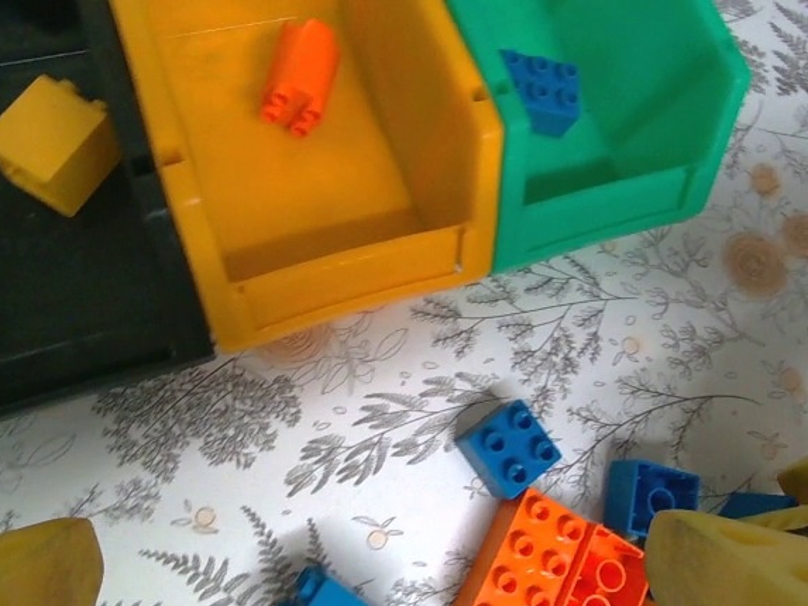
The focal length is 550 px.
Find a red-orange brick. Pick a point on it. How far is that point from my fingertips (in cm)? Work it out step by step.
Where the fingertips would meet: at (372, 540), depth ≈ 9.4 cm
Red-orange brick: at (298, 73), depth ≈ 24.6 cm
Ahead = object depth − fingertip depth = 24.6 − 9.4 = 15.2 cm
Right of the fingertips ≈ -3.0 cm
Down from the fingertips ≈ -15.4 cm
Distance = √(ahead² + right² + down²) = √(15.2² + (-3.0)² + (-15.4)²) = 21.8 cm
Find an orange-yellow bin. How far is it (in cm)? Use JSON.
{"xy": [316, 227], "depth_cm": 26.1}
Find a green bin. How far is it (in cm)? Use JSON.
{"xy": [639, 114], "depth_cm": 27.6}
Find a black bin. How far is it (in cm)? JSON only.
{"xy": [34, 312], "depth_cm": 23.1}
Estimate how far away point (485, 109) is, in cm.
20.1
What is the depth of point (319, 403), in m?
0.246
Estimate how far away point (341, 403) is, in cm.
24.8
